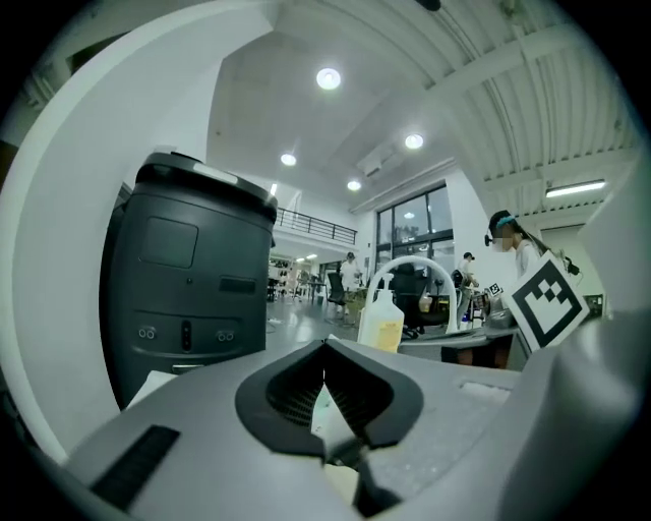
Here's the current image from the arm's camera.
1. How far away from the viewer does the surface at column 329, row 237 sit?
6.43 metres
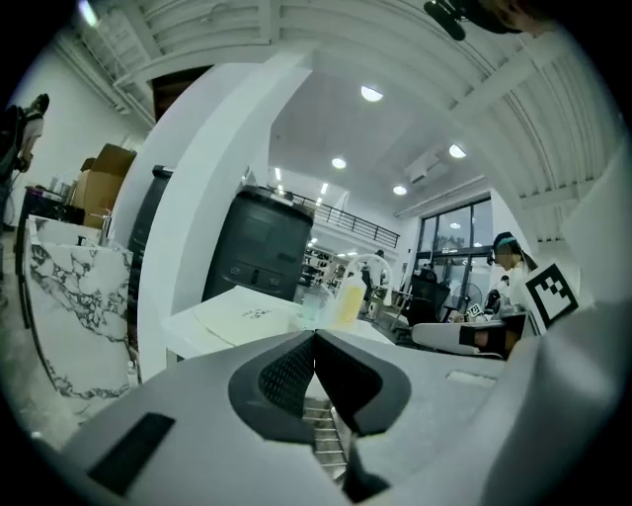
2. How far away from the viewer does the surface at column 287, row 152 sit?
5.17 metres
